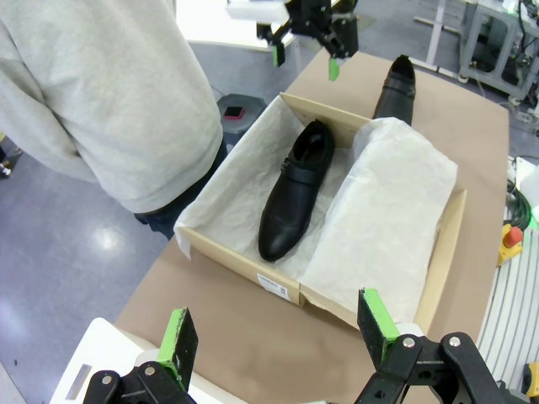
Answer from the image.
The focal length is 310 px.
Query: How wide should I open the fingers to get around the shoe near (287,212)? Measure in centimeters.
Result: 7.4 cm
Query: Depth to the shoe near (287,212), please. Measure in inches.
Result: 20.4 in
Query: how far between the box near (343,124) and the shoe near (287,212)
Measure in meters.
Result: 0.207 m
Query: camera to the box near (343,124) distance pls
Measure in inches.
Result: 22.2 in
